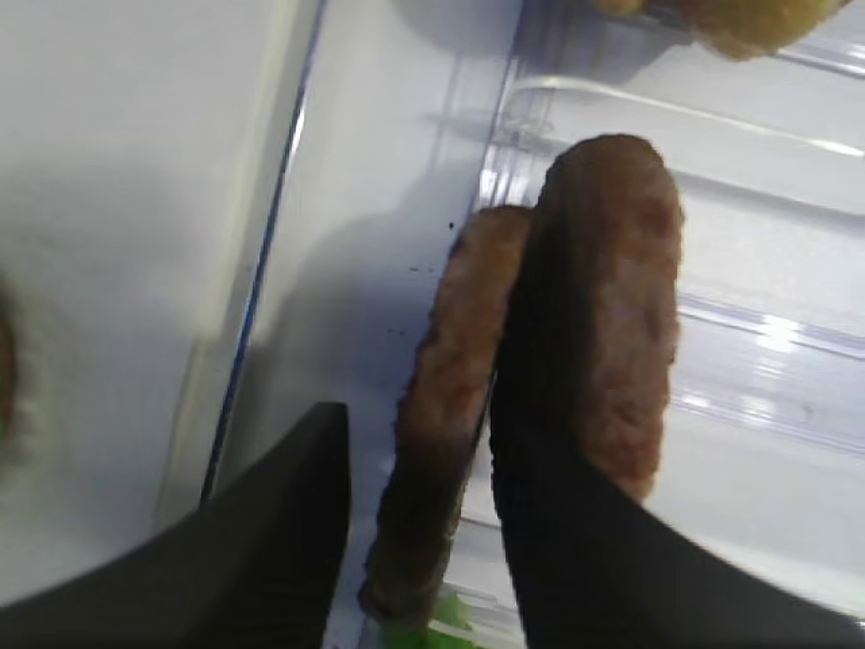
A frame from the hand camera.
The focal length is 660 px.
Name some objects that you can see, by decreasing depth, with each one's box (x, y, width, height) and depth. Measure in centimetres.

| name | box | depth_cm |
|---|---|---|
| clear plastic tray | [446, 0, 419, 642] | 20.1 |
| clear plastic tray | [0, 0, 318, 606] | 19.9 |

